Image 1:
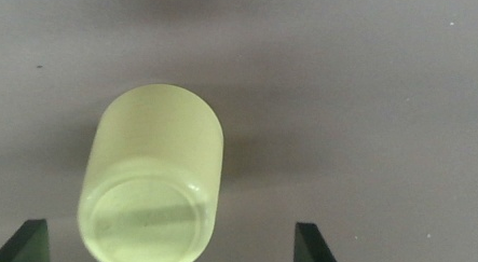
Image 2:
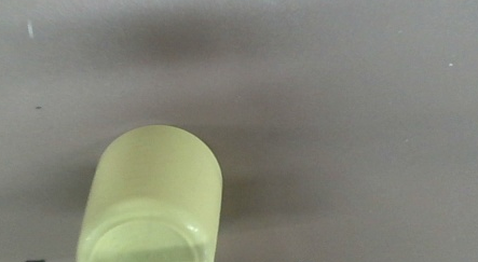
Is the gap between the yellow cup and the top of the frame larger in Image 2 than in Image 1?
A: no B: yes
B
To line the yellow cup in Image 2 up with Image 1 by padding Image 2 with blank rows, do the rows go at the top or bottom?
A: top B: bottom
B
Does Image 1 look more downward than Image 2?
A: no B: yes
B
